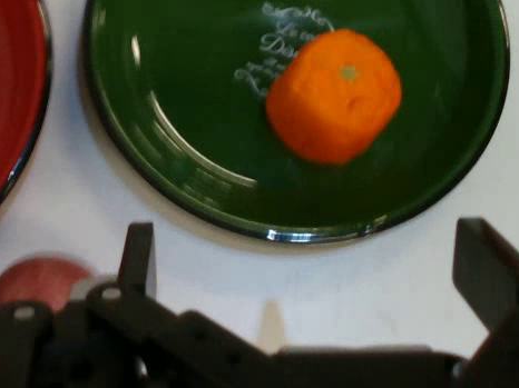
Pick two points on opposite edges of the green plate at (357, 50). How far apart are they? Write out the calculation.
Physical size ≈ 22.4 cm
Opposite edges: (84, 50), (508, 50)
Size in the image = 508 − 84 = 424 px
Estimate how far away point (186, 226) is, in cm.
35.6
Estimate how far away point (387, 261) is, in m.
0.35
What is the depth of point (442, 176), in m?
0.34
